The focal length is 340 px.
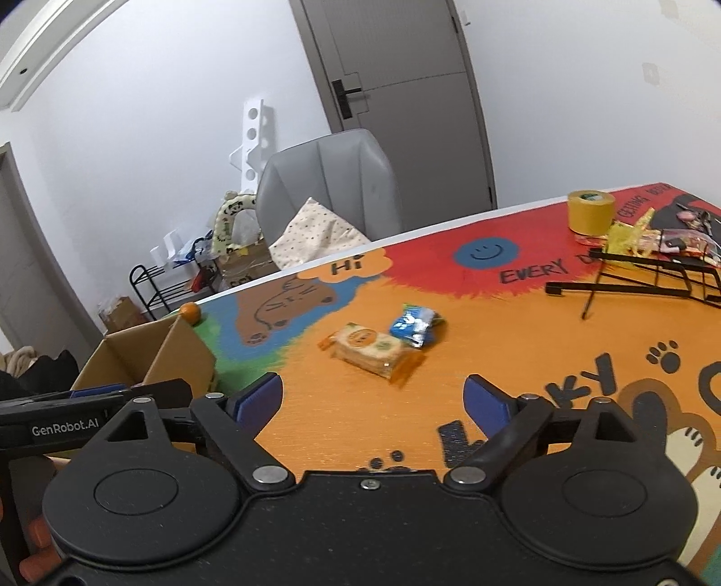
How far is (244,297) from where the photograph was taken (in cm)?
55.8

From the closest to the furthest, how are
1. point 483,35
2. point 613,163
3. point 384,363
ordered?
point 384,363 < point 613,163 < point 483,35

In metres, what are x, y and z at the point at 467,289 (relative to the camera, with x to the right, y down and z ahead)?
(0.120, -0.010, 0.403)

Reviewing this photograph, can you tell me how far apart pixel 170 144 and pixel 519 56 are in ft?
6.370

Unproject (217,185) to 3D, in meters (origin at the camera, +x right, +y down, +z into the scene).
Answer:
(-0.926, -0.682, 1.819)

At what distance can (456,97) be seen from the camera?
1639 mm

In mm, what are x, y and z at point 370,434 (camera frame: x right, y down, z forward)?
(0, 117, 273)

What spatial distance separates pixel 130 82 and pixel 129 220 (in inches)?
38.07

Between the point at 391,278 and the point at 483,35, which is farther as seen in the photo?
the point at 483,35

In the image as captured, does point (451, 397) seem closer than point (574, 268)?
Yes

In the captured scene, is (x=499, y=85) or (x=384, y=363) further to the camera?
(x=499, y=85)

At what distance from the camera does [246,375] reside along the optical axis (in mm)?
383

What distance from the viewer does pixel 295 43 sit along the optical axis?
4.670ft

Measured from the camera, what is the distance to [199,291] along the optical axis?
2042 mm

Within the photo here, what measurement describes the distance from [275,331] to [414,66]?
1.758 m

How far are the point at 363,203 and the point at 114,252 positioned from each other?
2.110 meters

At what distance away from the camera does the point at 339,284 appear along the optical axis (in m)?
0.500

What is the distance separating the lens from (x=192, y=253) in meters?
1.825

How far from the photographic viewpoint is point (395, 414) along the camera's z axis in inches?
11.17

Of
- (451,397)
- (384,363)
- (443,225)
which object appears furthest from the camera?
(443,225)

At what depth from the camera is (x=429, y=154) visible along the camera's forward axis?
1.830 meters

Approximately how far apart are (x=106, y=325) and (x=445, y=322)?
2777 millimetres

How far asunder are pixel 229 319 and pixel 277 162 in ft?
2.410
